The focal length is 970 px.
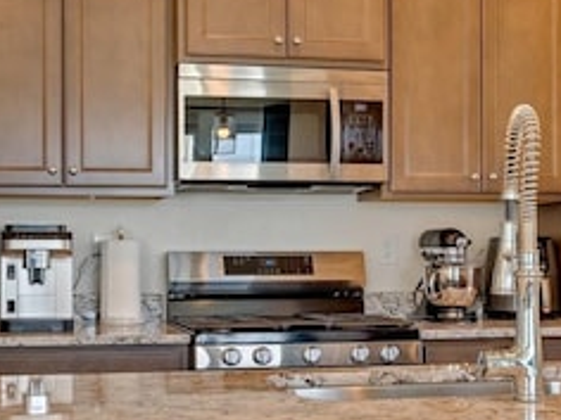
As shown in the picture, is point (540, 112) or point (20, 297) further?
point (540, 112)

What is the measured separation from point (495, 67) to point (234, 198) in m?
1.10

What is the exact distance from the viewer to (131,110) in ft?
10.9

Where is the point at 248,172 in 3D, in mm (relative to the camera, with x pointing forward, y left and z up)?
(3378, 113, 131)

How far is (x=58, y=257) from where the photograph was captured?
3.22m

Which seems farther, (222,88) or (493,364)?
(222,88)

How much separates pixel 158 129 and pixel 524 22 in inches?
57.7

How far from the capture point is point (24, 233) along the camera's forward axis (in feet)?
10.6

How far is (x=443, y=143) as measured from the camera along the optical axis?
11.9ft

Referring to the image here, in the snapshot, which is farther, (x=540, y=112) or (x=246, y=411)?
(x=540, y=112)

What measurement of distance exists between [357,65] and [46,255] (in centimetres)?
128

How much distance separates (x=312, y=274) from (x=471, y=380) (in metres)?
1.87

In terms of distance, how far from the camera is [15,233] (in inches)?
127

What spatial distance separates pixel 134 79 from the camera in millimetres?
3324

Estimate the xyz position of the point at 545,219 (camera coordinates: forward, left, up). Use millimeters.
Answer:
(4034, -1076, -41)

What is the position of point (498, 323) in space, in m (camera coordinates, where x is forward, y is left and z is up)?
(3.53, -0.78, -0.41)

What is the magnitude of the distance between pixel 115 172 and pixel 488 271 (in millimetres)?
1559

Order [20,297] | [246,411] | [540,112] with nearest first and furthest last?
1. [246,411]
2. [20,297]
3. [540,112]

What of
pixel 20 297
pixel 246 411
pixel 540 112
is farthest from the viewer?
pixel 540 112

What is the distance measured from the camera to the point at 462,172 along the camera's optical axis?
12.0 feet

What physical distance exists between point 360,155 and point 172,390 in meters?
1.95

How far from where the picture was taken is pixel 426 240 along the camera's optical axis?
3859 mm

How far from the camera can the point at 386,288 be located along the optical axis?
3887 millimetres
